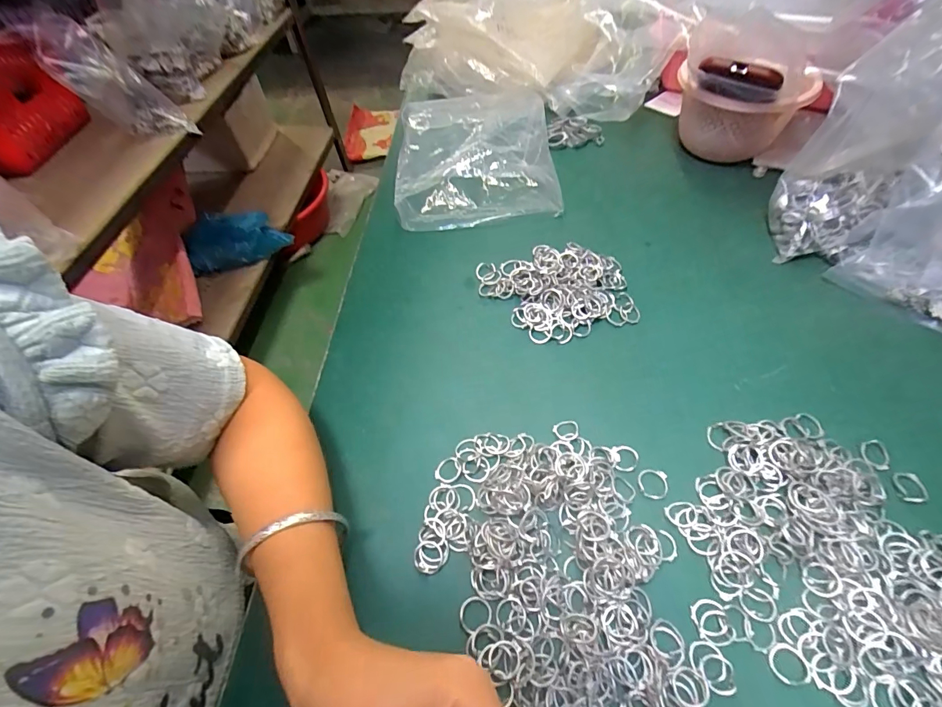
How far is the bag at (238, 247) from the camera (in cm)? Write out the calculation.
Endpoints: (189, 261), (292, 235)
Real size ~ 29.2 cm
Size in pixels = sqrt((292 - 189)**2 + (261 - 235)**2) = 106 px
Focal length ~ 430 px
Depth = focal length * real size / size in pixels = 430 * 29.2 / 106 = 118.5 cm
